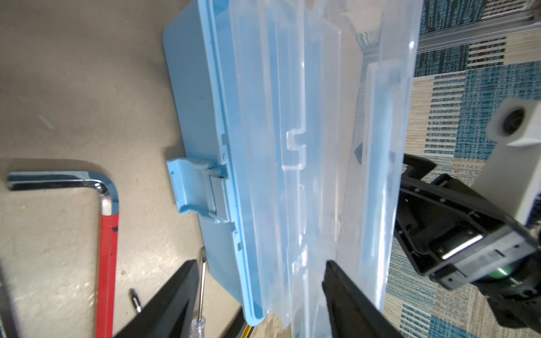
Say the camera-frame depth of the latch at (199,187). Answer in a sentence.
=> The camera sees the latch at (199,187) at a depth of 15.6 cm.
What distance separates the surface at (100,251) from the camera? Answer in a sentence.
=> From the look of it, the surface at (100,251) is 13.7 cm from the camera.
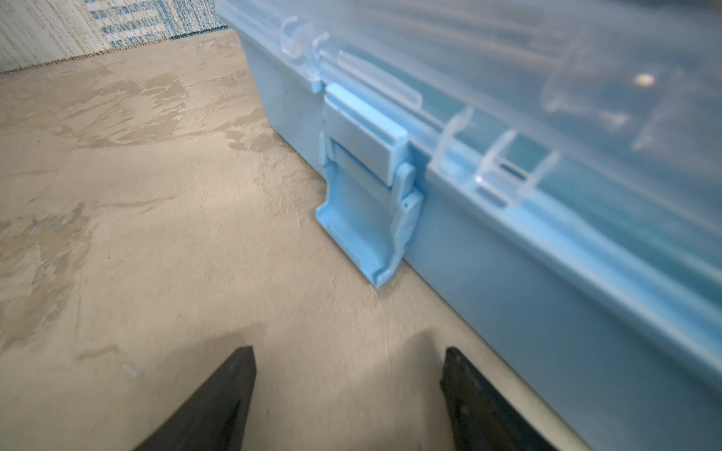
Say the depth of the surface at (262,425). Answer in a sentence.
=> The camera sees the surface at (262,425) at a depth of 9.3 cm.
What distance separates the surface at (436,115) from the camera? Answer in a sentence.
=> From the look of it, the surface at (436,115) is 6.6 cm from the camera.
